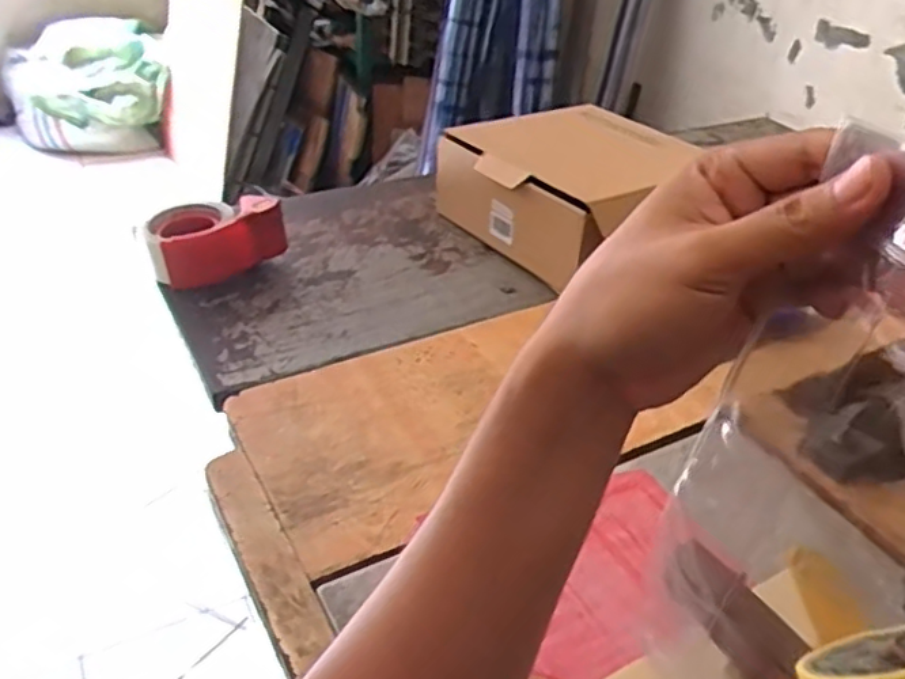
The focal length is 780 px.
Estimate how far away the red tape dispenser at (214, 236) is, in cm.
85.4
